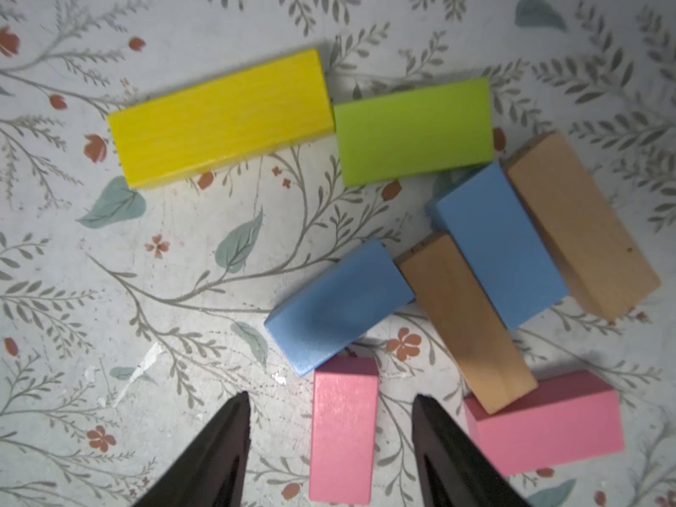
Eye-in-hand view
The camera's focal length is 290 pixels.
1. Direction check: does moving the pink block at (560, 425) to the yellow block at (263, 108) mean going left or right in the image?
left
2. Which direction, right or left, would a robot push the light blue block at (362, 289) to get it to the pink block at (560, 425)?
right
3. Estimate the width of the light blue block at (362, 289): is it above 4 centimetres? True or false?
false
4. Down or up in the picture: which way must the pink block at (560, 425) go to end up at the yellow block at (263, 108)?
up
